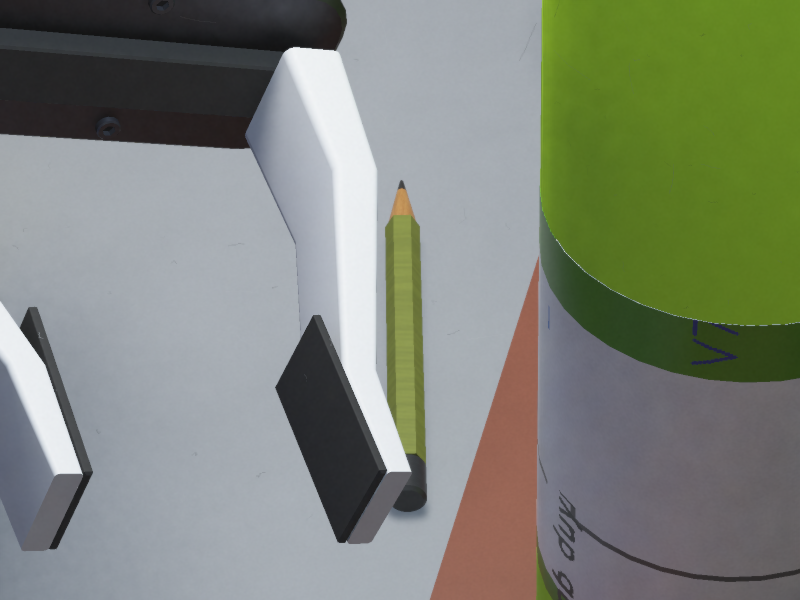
Along the camera's viewing axis, the pencil at pixel 406,345 is 75.0 centimeters out.
The camera sees the point at 598,570 at a depth of 60.6 centimeters.
From the lens, the point at 405,488 is about 70.8 centimeters away.
Going straight from the point at 659,273 to the pencil at pixel 406,345 covers 22.2 centimeters.
